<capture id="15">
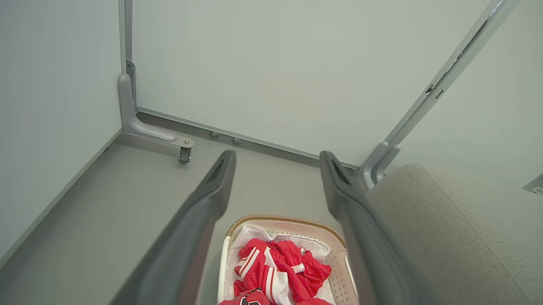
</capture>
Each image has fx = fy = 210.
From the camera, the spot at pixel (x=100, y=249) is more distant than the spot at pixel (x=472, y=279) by 6.7 cm.
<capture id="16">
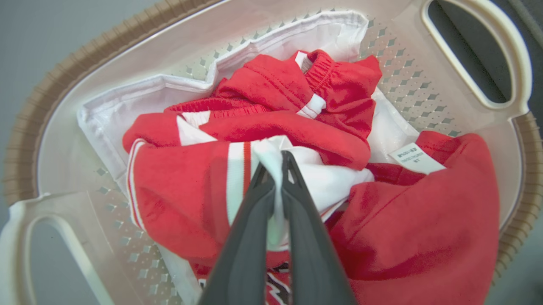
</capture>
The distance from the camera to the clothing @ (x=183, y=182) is 9.9 cm.
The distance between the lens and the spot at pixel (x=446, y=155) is 15.3 cm.
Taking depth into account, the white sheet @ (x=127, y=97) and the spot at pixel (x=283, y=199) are 12.4 cm apart.
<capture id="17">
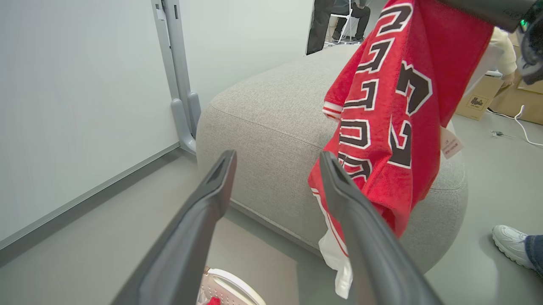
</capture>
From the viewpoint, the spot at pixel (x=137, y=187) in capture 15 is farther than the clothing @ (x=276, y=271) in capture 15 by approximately 17.2 cm.
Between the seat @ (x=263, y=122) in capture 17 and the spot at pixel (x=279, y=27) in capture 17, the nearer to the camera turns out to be the seat @ (x=263, y=122) in capture 17.
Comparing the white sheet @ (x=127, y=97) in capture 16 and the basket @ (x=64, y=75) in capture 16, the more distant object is the white sheet.
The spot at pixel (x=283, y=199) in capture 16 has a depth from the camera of 7.8 cm.
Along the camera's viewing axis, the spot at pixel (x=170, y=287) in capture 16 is 14.7 cm out.
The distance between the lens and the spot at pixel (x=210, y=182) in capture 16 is 9.8 cm.
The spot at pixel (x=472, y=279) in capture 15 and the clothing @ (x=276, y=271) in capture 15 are 37.8 cm apart.
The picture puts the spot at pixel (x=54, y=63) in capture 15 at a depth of 32.2 cm.
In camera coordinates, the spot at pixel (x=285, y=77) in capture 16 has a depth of 16.3 cm.
